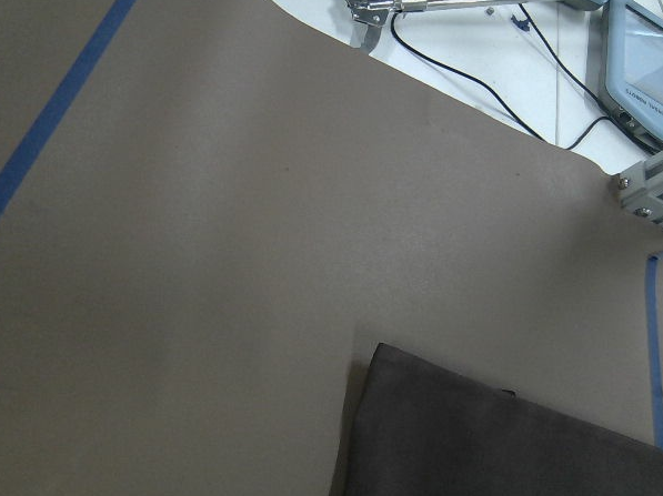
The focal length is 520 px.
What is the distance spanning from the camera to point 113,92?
27.7 centimetres

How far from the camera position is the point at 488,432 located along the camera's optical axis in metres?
0.283

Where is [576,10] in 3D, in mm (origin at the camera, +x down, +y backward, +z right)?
(-320, -700, 330)

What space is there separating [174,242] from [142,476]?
0.108 metres

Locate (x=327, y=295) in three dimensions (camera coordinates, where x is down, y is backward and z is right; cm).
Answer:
(2.6, -27.9, -0.2)

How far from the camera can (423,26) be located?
0.564 meters

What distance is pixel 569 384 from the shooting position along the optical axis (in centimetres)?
31.8

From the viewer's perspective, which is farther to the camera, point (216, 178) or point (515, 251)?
point (515, 251)

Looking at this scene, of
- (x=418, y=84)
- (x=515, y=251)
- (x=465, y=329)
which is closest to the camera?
(x=465, y=329)

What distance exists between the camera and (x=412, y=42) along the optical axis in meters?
0.547

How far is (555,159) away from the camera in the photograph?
1.289 ft

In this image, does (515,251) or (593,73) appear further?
(593,73)

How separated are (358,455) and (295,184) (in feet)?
0.491

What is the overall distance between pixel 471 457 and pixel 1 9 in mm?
345

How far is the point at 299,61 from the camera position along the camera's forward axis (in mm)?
336

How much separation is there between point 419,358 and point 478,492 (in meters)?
0.073

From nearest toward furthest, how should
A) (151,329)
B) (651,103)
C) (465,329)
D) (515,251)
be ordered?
(151,329) → (465,329) → (515,251) → (651,103)

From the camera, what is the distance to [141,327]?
236 millimetres

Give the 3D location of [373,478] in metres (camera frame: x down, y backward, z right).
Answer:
(0.112, -0.249, 0.020)

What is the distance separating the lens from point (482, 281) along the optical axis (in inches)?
12.72

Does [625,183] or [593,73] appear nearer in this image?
[625,183]

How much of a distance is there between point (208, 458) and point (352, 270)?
0.403 ft

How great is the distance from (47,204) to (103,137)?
4.7cm
